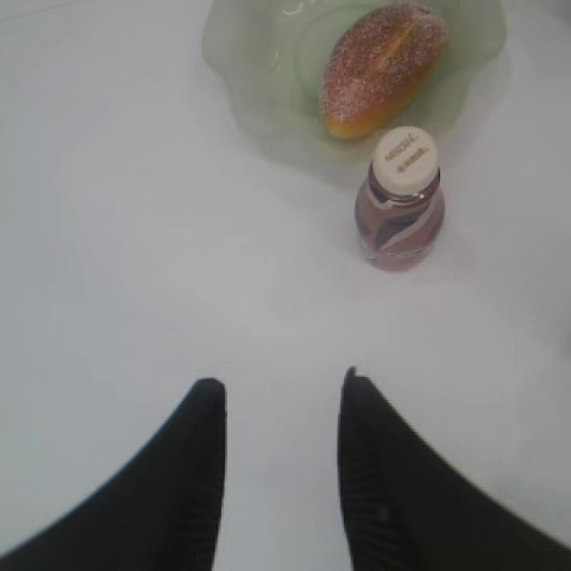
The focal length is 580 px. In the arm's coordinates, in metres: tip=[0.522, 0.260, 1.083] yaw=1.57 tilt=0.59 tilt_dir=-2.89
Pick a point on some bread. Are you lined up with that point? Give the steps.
Bread: at (387, 54)
Going straight down, the gripper lands at: (346, 396)
Offset right in the picture ≈ 0.035 m
Offset up in the picture ≈ 0.233 m
Picture right, in the arm's axes = (cos(yaw), sin(yaw)) = (cos(1.57), sin(1.57)) = (0.001, 1.000)
Picture up, in the arm's axes = (-sin(yaw), cos(yaw)) = (-1.000, 0.001)
Move = offset right × picture right + offset up × picture up = 0.035 × (0.001, 1.000) + 0.233 × (-1.000, 0.001) = (-0.233, 0.035) m
Goal = tip + move = (0.522, 0.260) + (-0.233, 0.035) = (0.289, 0.295) m
Length of the move = √((-0.233)² + 0.035²) = 0.236 m
Lined up (within 0.02 m)? 0.236 ≥ 0.02, so no
